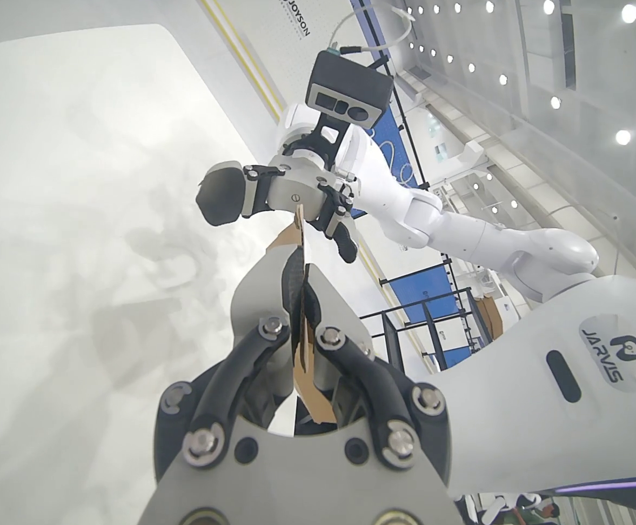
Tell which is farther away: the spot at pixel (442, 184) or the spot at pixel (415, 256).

The spot at pixel (442, 184).

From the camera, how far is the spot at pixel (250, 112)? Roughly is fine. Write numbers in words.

Two hundred twenty-four centimetres.

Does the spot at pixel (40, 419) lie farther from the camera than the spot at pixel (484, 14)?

No.

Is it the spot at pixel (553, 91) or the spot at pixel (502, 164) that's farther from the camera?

The spot at pixel (502, 164).

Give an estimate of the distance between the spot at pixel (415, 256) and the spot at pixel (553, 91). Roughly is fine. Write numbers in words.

Three hundred eleven centimetres.

